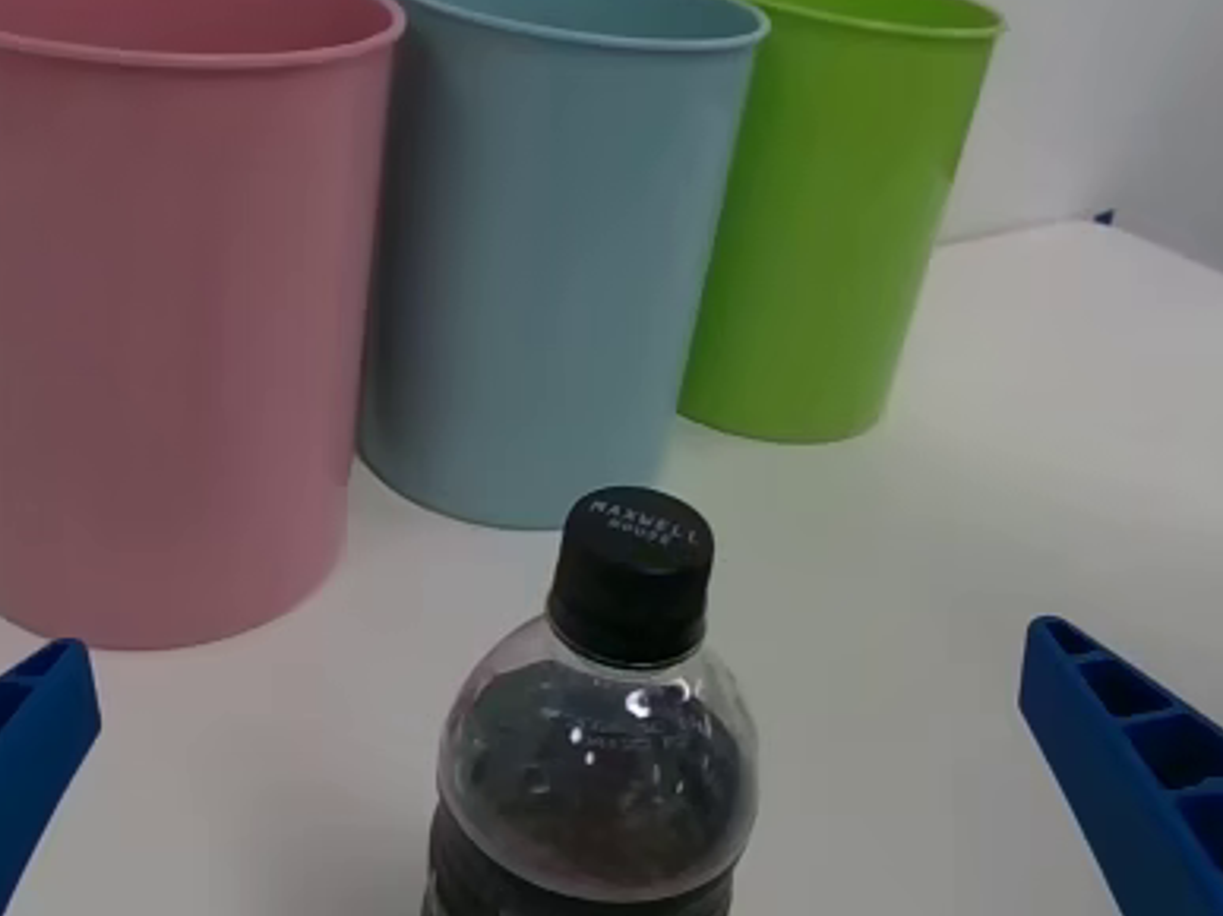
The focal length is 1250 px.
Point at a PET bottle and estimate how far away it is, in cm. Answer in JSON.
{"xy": [579, 879], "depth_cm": 24.1}
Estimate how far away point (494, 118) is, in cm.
47.4
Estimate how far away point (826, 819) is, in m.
0.421
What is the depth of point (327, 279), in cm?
42.9
